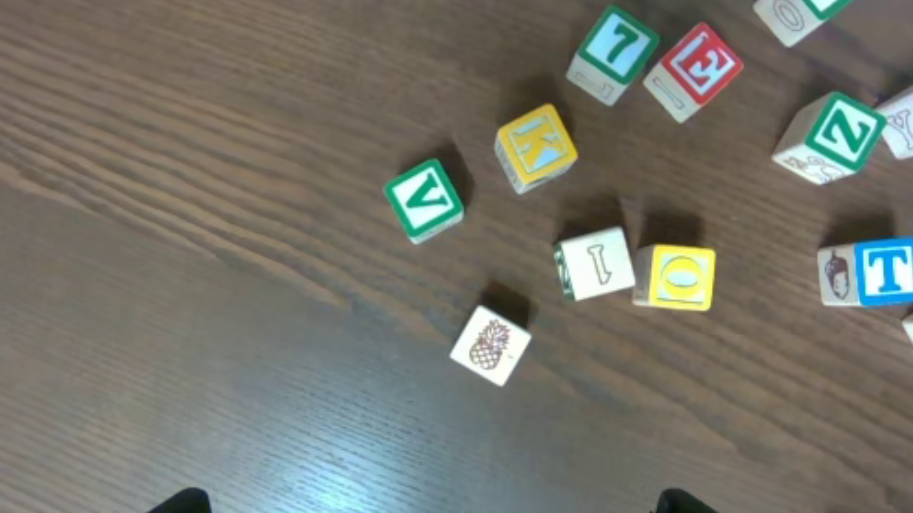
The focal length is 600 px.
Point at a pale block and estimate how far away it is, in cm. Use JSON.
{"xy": [492, 341], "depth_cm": 29.2}
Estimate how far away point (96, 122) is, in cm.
33.2
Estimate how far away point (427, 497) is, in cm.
32.6
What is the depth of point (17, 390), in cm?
33.7
